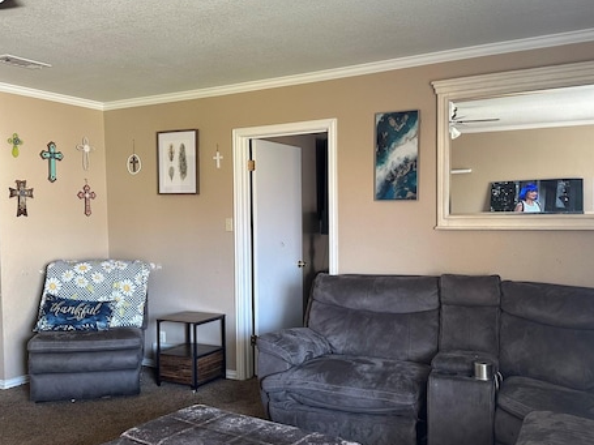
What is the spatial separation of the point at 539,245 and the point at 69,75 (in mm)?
3527

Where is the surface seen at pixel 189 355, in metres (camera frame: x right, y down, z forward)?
(-0.85, 1.06, 4.29)

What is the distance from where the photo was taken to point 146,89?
459 centimetres

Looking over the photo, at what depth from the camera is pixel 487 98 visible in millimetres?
3531

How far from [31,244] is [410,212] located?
3.18 m

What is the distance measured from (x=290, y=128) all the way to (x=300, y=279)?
1.64m

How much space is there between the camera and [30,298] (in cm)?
463

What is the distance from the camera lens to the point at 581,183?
3.26 m

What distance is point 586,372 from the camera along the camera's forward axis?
278 centimetres

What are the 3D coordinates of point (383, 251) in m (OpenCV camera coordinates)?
(0.62, 0.21, 3.89)

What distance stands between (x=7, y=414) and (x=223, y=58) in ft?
9.50

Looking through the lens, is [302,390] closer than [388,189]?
Yes

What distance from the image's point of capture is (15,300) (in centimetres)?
450

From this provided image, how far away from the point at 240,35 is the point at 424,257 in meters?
1.88

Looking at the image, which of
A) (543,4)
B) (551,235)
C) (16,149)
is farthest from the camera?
(16,149)

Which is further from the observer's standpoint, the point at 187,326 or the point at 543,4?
the point at 187,326

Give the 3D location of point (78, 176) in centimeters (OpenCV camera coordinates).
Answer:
(-200, -42, 501)

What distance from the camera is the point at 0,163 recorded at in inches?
173

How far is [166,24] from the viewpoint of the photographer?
3.01 meters

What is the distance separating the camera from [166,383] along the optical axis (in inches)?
173

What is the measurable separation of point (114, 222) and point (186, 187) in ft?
3.12

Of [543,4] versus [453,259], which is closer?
[543,4]

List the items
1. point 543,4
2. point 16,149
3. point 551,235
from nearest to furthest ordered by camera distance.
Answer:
point 543,4 < point 551,235 < point 16,149
